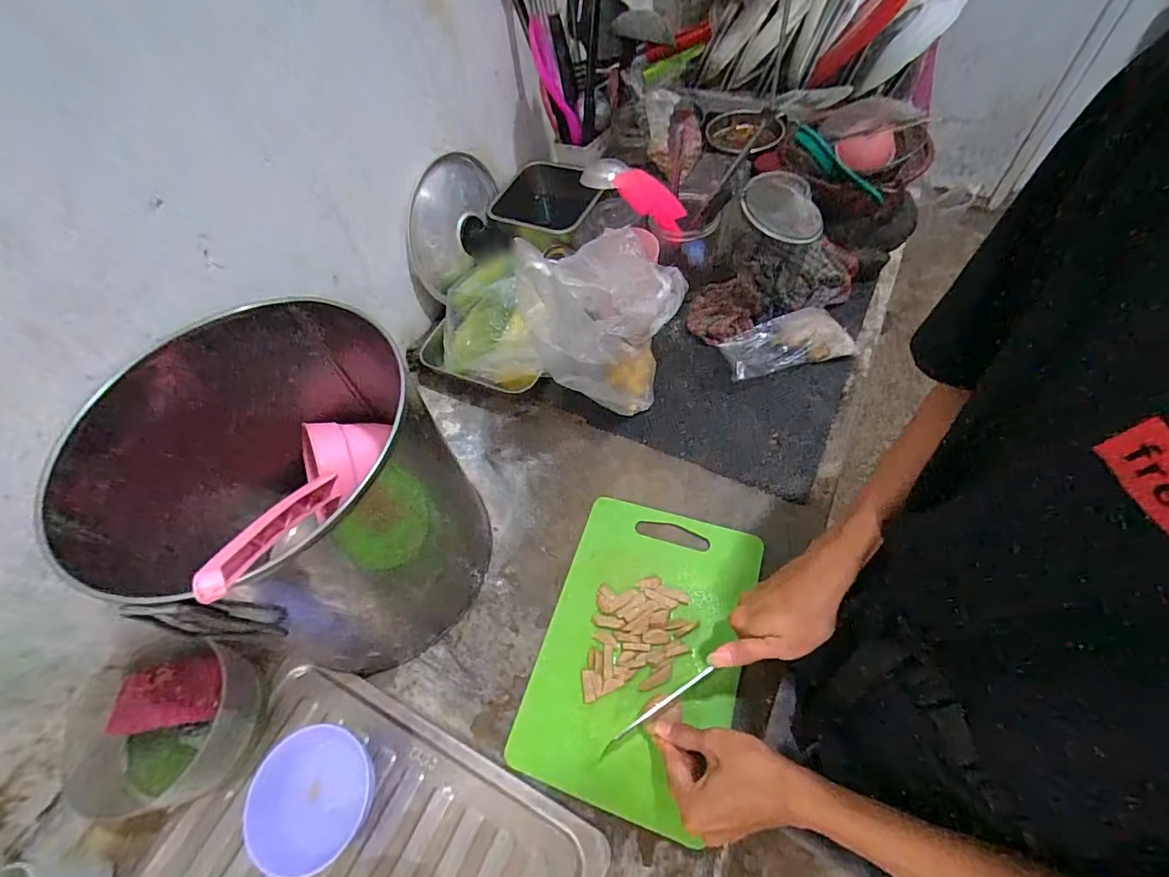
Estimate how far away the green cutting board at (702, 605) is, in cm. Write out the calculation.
Endpoints: (678, 514), (601, 810)
True size ≈ 32.2 cm
Size in pixels = sqrt((678 - 601)^2 + (810 - 514)^2) = 306 px
Focal length ≈ 510 px
Depth = focal length * true size / size in pixels = 510 * 32.2 / 306 = 53.7 cm
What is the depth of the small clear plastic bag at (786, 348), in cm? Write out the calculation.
Endpoints: (724, 357), (846, 330)
True size ≈ 16.9 cm
Size in pixels = sqrt((846 - 724)^2 + (357 - 330)^2) = 125 px
Depth = focal length * true size / size in pixels = 510 * 16.9 / 125 = 69.0 cm
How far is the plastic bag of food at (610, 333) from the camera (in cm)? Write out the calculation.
Endpoints: (627, 226), (627, 417)
True size ≈ 22.8 cm
Size in pixels = 417 - 226 = 191 px
Depth = focal length * true size / size in pixels = 510 * 22.8 / 191 = 60.9 cm
